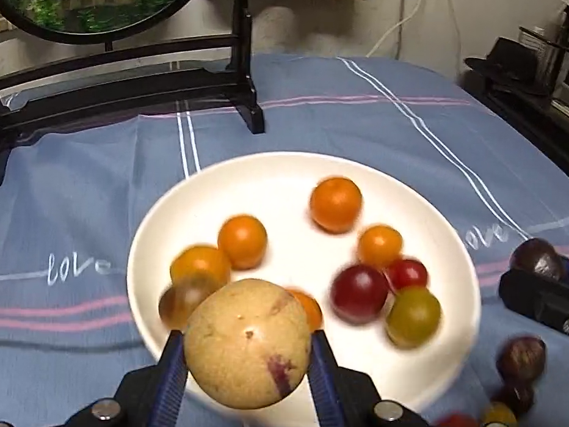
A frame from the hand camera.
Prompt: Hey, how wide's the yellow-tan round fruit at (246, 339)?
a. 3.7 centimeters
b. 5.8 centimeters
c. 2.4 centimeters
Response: a

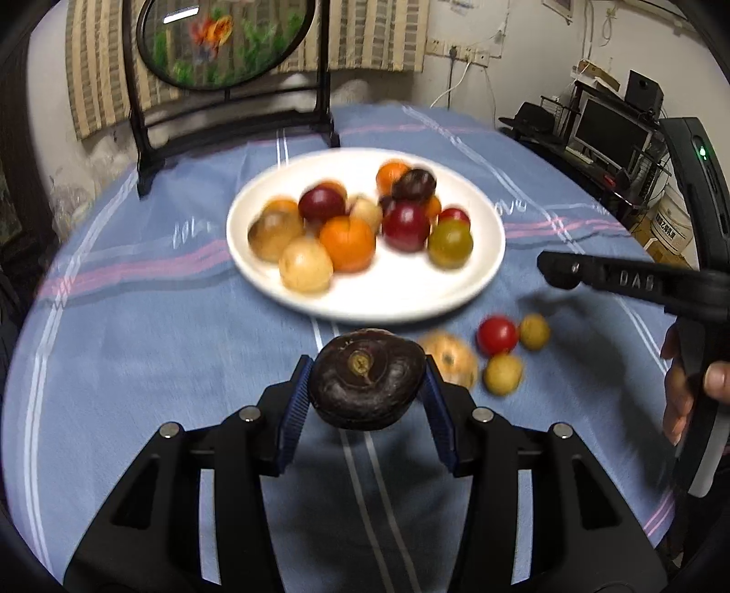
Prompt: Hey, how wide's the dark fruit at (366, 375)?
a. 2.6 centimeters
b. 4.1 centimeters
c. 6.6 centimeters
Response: b

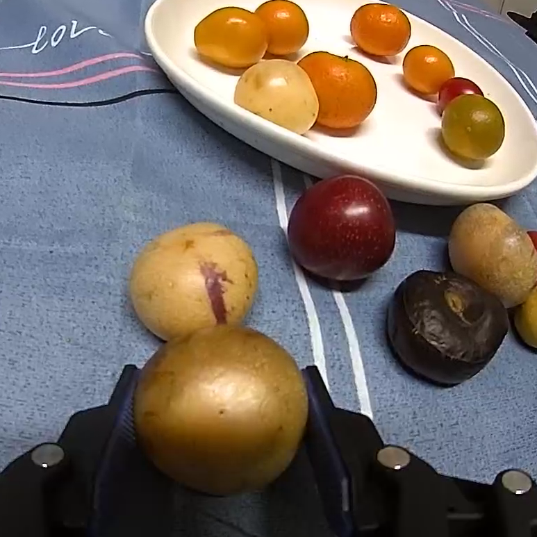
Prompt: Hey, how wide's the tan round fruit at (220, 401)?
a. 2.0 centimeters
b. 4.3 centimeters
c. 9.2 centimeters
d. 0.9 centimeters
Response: b

